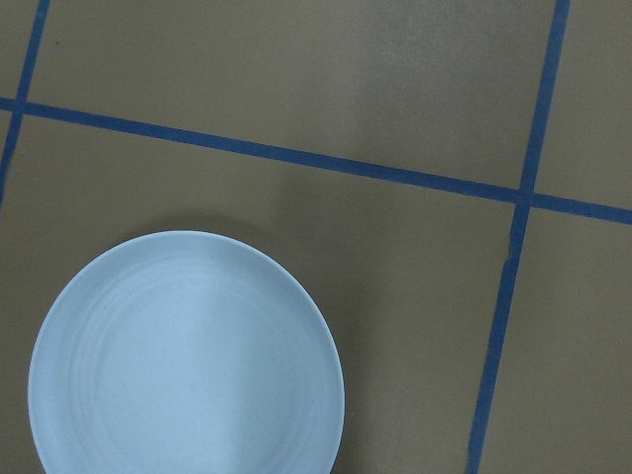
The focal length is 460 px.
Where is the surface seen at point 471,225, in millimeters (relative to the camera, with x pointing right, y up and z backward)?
(111, 7, -328)

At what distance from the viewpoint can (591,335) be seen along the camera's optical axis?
31.7cm

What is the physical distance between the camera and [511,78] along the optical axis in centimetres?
33.1

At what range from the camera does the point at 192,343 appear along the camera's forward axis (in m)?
0.340

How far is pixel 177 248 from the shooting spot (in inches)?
13.04

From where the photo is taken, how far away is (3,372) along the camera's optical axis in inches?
14.09

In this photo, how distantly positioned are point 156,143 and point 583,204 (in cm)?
31.8

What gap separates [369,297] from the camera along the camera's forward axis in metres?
0.334

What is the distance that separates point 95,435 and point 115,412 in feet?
0.071

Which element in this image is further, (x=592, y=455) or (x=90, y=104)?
(x=90, y=104)

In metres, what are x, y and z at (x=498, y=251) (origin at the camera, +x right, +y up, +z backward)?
(0.129, -0.011, -0.326)

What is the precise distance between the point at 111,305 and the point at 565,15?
395mm

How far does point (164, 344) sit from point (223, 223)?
10.0cm

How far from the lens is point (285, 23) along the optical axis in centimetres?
35.0

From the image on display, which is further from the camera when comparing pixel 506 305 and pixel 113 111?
pixel 113 111

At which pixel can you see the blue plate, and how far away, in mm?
(189, 356), 340 mm

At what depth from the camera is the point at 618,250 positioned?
1.042ft

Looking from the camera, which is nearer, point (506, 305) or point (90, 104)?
point (506, 305)
